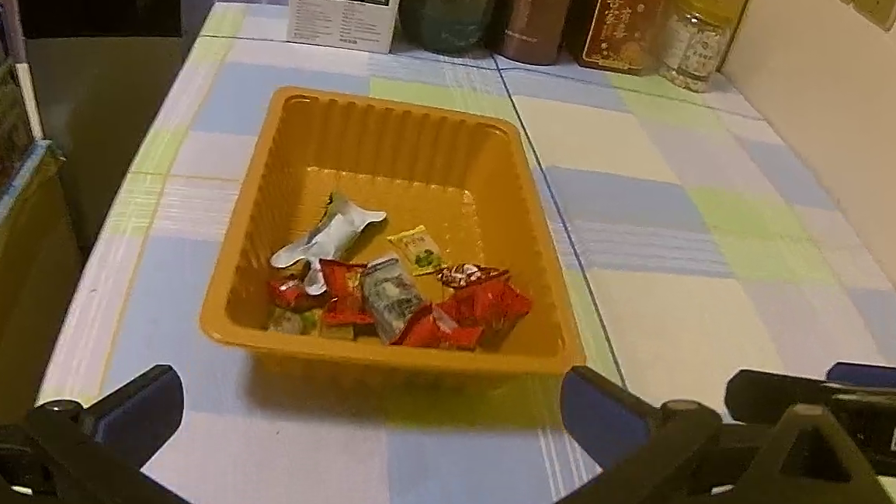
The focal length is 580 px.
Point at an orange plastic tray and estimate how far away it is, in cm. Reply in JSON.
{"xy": [450, 171], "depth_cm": 51.7}
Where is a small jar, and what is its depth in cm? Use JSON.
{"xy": [696, 30], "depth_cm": 73.4}
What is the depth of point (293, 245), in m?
0.401
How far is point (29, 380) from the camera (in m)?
0.893
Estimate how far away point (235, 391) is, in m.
0.337
